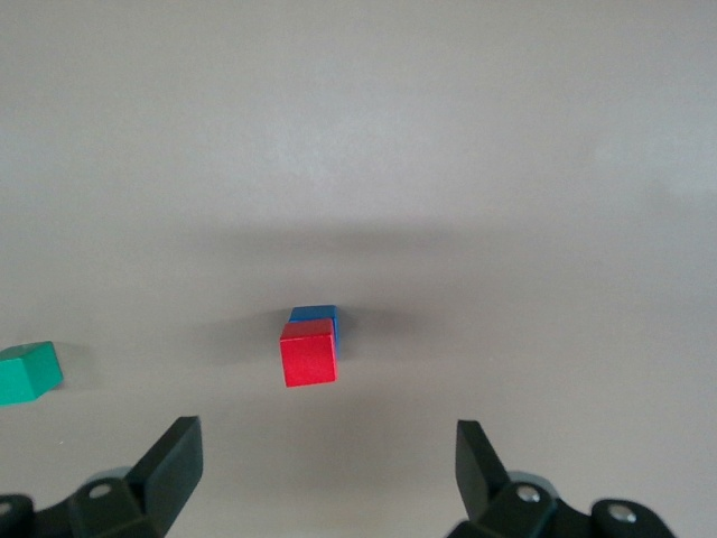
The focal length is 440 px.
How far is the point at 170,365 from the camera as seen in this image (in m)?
0.497

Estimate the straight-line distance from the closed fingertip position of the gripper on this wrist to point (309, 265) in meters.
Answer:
0.329

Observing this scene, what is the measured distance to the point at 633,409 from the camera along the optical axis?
1.781ft

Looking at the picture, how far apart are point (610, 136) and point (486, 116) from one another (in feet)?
0.464

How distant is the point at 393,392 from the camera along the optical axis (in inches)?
20.44

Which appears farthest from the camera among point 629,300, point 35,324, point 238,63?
point 629,300

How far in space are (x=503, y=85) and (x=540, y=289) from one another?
23.1 centimetres

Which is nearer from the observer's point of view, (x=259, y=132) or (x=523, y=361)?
(x=259, y=132)

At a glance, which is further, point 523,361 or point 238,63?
point 523,361

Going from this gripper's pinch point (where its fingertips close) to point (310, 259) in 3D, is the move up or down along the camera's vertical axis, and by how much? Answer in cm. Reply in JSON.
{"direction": "up", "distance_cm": 7.2}

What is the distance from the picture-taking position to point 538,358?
521 millimetres

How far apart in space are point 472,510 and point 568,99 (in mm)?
462

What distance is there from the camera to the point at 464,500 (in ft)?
0.451

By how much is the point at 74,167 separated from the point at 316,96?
0.263 meters

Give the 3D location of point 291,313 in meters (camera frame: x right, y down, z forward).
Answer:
(-0.076, 0.046, 0.475)

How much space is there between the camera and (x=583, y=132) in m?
0.471

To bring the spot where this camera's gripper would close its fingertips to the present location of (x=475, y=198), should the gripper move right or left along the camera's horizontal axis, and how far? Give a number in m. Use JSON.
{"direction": "right", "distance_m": 0.137}

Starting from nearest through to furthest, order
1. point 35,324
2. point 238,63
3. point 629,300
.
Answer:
point 238,63 → point 35,324 → point 629,300

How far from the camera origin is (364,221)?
0.477 meters

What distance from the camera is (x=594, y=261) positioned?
50.2cm

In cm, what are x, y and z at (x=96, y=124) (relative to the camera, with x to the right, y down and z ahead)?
(-27.2, -15.0, 44.1)

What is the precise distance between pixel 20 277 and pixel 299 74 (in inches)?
14.66

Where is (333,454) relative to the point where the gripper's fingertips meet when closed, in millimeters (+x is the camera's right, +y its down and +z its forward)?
(-24, 166, 367)

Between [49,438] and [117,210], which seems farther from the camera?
[49,438]

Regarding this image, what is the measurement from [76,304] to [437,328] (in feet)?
1.334

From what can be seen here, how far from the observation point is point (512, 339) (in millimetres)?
514

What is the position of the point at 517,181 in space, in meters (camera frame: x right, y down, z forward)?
(0.172, -0.099, 0.478)
